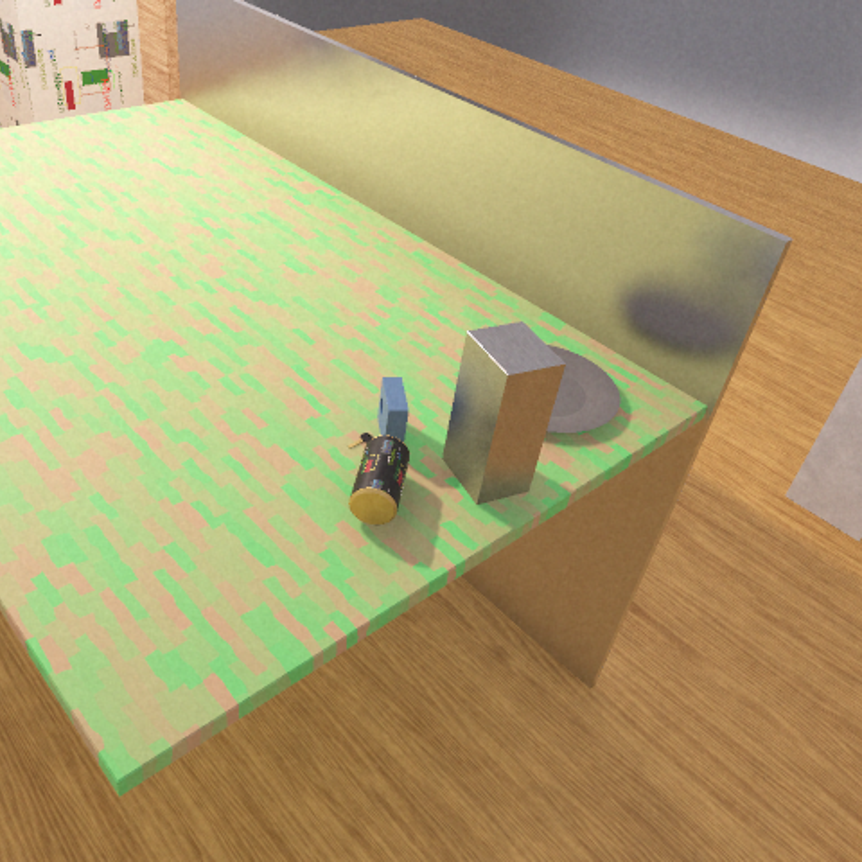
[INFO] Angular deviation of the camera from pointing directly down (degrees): 52
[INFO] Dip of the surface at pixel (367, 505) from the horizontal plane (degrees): 90
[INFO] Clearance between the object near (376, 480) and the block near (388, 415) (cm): 4.0
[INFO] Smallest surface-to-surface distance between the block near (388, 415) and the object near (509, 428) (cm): 6.0
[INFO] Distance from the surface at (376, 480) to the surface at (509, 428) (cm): 19.0
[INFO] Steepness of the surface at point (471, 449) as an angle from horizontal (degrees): 90
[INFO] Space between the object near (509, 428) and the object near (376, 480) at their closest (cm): 6.7
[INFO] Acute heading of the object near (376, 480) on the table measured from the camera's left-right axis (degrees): 83
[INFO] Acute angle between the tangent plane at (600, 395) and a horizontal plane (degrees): 12
